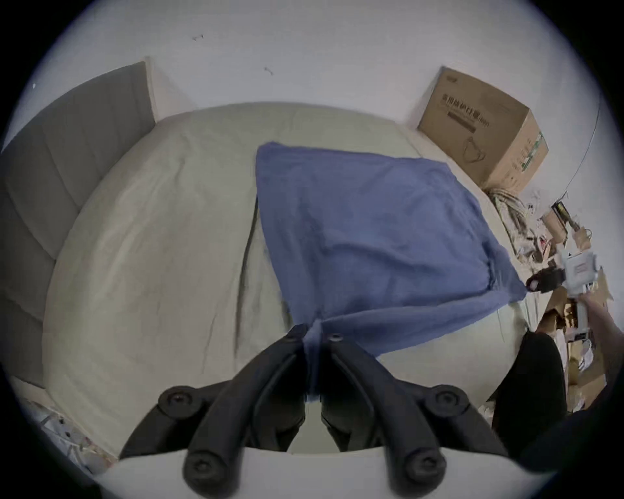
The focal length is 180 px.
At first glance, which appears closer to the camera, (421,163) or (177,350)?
(177,350)

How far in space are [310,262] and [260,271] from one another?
63 millimetres

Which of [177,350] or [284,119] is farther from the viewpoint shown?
[284,119]

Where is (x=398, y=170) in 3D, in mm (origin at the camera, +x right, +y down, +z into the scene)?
(231, -214, 430)

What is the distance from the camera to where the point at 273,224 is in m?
0.263

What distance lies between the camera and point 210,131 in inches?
17.37

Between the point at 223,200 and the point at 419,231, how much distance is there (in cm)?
35.5

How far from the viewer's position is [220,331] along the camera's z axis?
17.3 centimetres

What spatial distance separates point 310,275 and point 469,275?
29.9cm

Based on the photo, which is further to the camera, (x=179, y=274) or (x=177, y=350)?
(x=179, y=274)

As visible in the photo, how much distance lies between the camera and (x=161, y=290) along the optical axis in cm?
18.1

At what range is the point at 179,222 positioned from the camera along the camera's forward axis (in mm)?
242

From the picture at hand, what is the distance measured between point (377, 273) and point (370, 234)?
0.069 m

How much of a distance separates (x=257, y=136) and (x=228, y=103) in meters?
0.517

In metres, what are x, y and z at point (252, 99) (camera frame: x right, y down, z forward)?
(-0.287, -0.727, 0.662)

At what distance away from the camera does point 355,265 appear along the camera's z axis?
0.243 metres

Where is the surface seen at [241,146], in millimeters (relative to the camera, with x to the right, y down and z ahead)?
(-173, -256, 389)

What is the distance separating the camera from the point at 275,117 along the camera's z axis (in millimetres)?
542

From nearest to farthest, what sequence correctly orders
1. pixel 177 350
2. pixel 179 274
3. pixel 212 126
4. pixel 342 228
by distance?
1. pixel 177 350
2. pixel 179 274
3. pixel 342 228
4. pixel 212 126

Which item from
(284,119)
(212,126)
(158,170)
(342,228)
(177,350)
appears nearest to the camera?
(177,350)

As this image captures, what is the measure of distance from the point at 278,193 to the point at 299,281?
0.166 metres

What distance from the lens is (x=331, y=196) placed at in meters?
0.318

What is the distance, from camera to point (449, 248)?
11.75 inches
